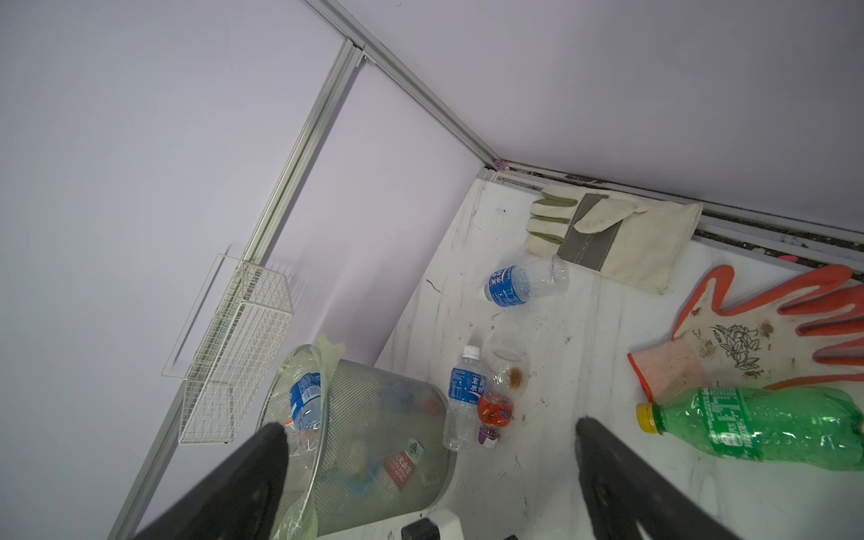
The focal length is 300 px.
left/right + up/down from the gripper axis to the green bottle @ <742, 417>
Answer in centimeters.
Right: 29.4 cm, then down: 16.0 cm.
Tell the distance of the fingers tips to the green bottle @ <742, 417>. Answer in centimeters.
35.7 cm.
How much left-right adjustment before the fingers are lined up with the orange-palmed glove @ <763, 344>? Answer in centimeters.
Right: 35.0 cm.
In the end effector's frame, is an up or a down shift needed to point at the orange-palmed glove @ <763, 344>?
Down.
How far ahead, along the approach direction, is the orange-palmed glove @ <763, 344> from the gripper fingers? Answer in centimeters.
17.9 cm.
